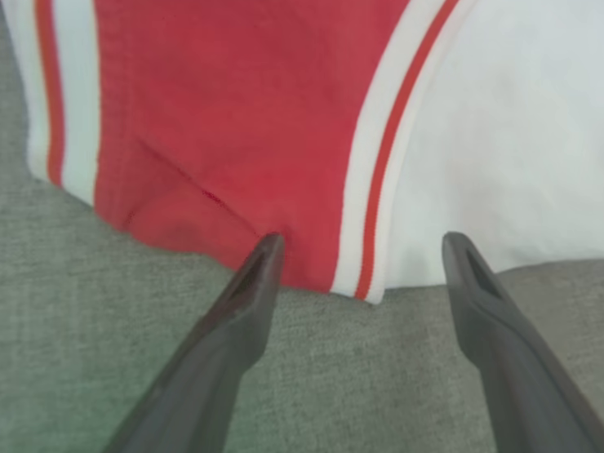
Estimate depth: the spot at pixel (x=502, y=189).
109mm.
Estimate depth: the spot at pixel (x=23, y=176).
115mm.
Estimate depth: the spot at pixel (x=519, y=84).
107mm.
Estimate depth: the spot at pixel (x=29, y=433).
96mm.
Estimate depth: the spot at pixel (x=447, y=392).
111mm.
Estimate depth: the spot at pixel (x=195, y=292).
110mm.
